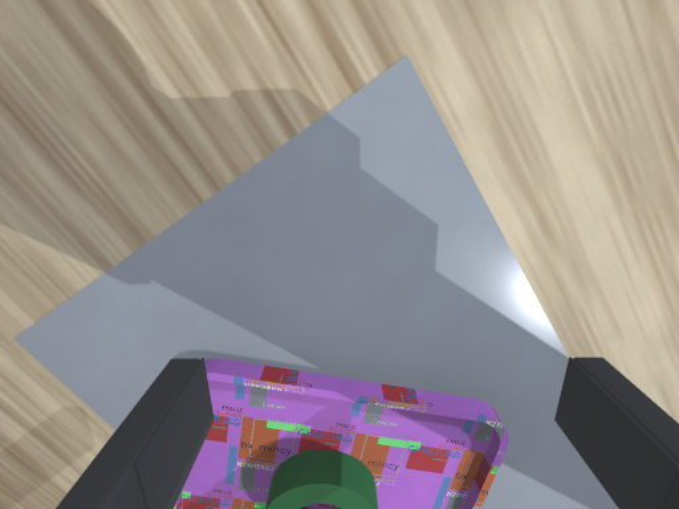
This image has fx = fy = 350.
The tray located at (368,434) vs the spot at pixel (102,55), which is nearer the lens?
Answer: the spot at pixel (102,55)
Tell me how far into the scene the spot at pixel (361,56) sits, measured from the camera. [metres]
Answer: around 0.127 m
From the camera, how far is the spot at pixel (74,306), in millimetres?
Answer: around 159 mm
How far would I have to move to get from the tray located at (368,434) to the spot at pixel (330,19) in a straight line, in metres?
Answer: around 0.183 m
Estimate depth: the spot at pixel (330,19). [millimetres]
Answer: around 123 mm
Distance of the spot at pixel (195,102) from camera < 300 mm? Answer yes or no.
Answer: yes
